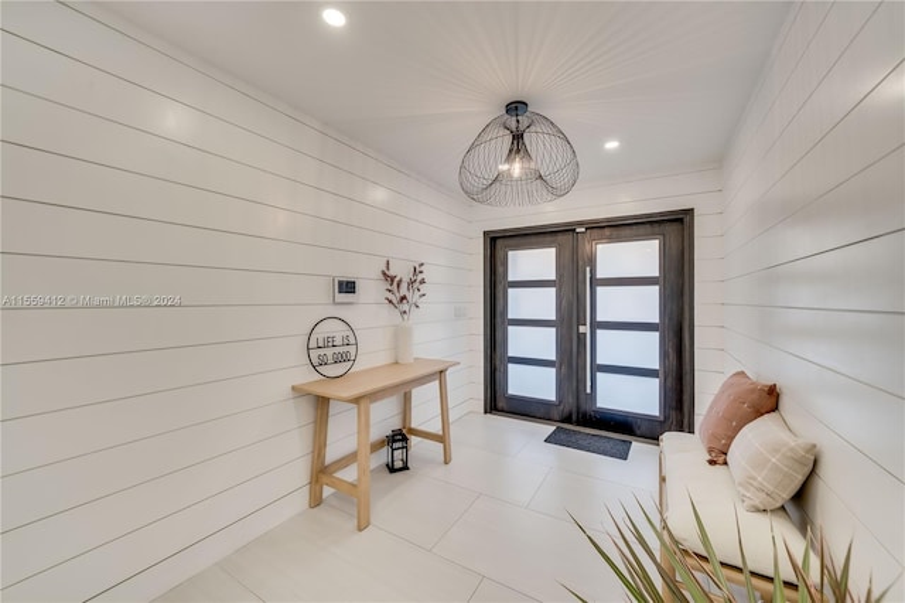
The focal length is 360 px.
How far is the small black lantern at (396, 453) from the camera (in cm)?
268.8
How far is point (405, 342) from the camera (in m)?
2.850
